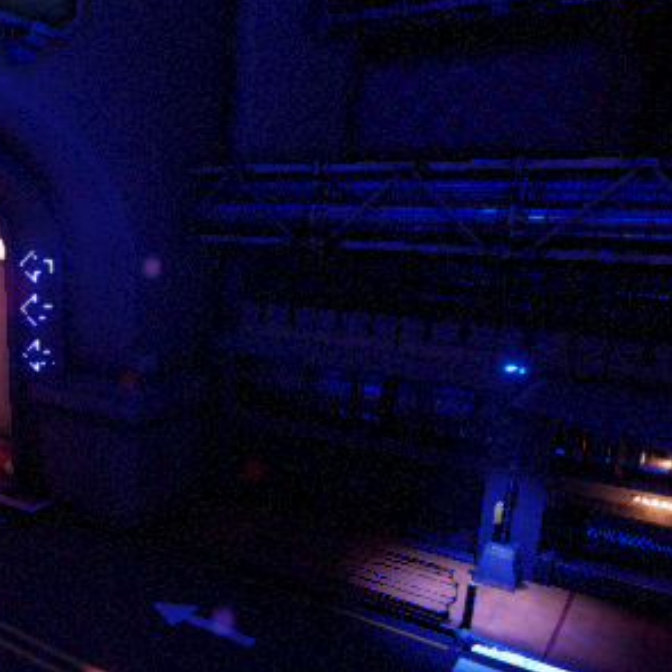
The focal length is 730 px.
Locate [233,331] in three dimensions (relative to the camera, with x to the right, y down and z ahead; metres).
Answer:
(-3.39, -0.08, 23.42)

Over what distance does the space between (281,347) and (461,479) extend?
6489 millimetres

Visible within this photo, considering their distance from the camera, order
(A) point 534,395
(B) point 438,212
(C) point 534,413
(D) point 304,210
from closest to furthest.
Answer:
(C) point 534,413
(A) point 534,395
(B) point 438,212
(D) point 304,210

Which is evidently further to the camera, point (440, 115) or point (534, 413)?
point (440, 115)

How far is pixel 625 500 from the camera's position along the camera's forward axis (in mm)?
19304

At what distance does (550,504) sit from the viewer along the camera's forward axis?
20033mm

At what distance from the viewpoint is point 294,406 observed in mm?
23419

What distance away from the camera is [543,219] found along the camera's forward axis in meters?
18.2

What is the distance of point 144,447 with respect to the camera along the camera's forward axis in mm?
20683

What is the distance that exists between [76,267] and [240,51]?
8325 millimetres

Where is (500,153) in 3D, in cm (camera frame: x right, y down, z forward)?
(439, -505, 2313)

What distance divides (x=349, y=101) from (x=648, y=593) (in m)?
16.4

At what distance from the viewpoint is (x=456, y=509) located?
71.3 feet

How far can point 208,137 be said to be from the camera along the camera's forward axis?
894 inches

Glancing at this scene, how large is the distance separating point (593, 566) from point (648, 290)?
7.07 metres

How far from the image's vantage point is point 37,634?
1508cm

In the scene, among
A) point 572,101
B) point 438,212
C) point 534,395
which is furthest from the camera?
point 572,101

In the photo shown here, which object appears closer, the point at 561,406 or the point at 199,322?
the point at 561,406

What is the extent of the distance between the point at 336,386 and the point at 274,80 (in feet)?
31.2

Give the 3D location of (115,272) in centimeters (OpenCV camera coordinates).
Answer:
(-637, -181, 2038)

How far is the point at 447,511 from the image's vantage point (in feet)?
71.1

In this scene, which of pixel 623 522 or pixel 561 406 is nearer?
pixel 561 406

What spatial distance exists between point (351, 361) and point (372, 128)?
25.2 ft
